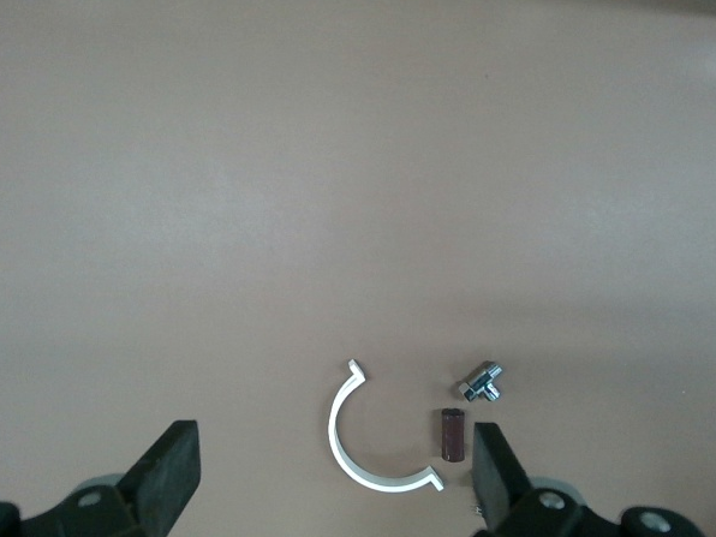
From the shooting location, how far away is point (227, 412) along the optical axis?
2.012 ft

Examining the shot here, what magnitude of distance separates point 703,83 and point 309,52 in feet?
1.66

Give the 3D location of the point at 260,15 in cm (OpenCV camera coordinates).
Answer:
(-12.5, -32.4, 59.6)

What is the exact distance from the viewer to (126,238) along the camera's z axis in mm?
609

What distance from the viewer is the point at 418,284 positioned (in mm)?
603

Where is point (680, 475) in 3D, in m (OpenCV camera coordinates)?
(0.428, 0.274, 0.602)

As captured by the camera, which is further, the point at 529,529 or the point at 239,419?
the point at 239,419

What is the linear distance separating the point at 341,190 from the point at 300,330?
0.622 feet

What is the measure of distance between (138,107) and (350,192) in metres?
0.29

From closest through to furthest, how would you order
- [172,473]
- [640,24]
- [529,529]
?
1. [529,529]
2. [172,473]
3. [640,24]

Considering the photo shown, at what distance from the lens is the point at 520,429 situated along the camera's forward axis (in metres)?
0.60

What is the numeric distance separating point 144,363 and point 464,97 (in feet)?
1.77

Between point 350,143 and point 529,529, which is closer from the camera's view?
point 529,529

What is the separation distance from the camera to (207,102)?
601 millimetres

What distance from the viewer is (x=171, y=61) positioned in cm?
60.0

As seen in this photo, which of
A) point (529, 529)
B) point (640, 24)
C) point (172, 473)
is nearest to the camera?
point (529, 529)

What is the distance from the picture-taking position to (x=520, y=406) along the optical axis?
60.4cm

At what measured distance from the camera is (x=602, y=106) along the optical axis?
59.0 cm

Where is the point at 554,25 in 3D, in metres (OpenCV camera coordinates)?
(0.251, -0.310, 0.589)

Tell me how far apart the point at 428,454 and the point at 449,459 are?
33 millimetres

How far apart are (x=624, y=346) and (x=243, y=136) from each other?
56.5 cm

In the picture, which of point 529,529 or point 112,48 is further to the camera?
point 112,48

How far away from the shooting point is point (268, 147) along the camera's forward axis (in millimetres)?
601
